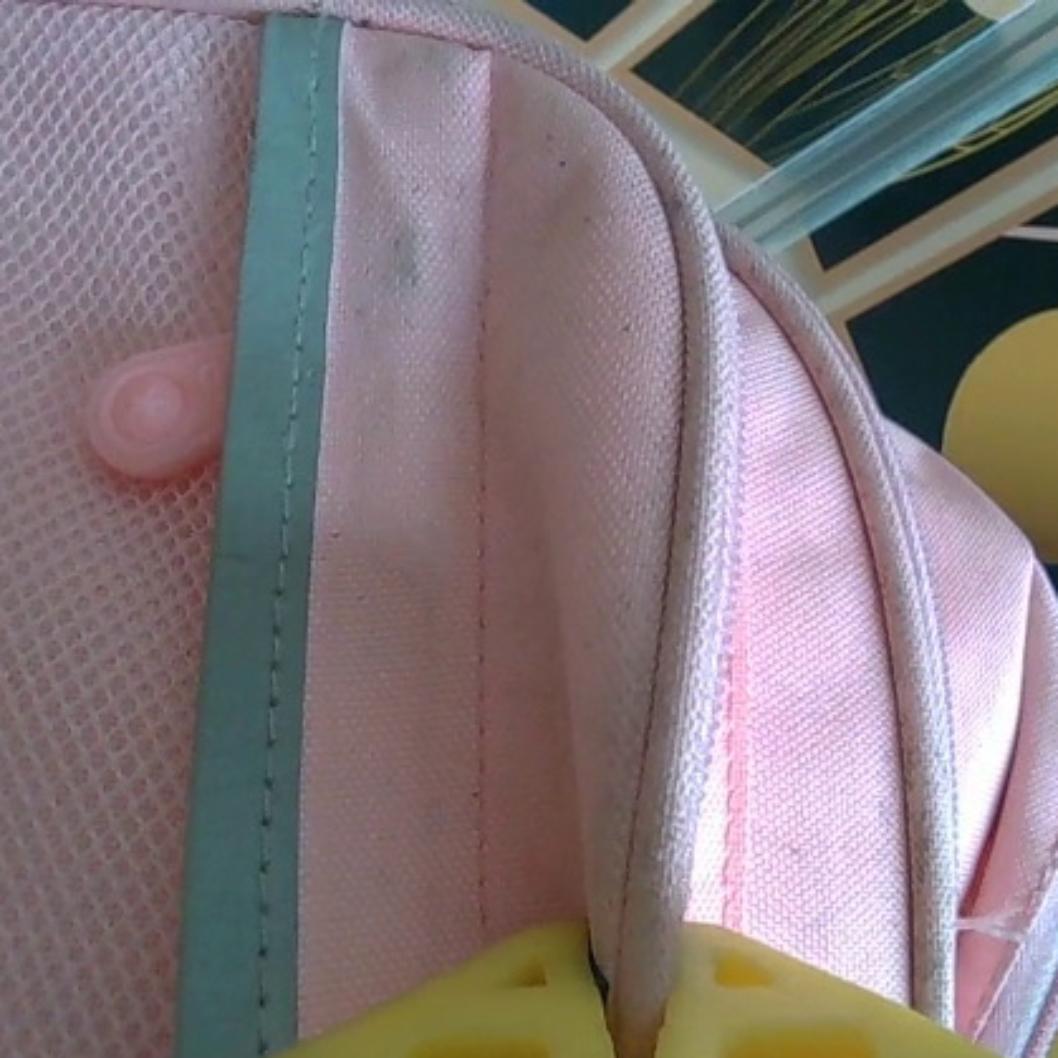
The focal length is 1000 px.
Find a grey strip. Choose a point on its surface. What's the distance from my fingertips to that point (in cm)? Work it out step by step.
Where the fingertips would meet: pixel (621, 975), depth ≈ 9.4 cm
Grey strip: pixel (258, 632), depth ≈ 11.9 cm
Forward = object depth - fingertip depth = 11.9 - 9.4 = 2.5 cm
Right of the fingertips ≈ -4.3 cm
Down from the fingertips ≈ -3.2 cm
Straight-line distance = √(forward² + right² + down²) = √(2.5² + (-4.3)² + (-3.2)²) = 5.9 cm
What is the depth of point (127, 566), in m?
0.124
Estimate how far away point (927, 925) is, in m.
0.121
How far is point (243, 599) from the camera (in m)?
0.120
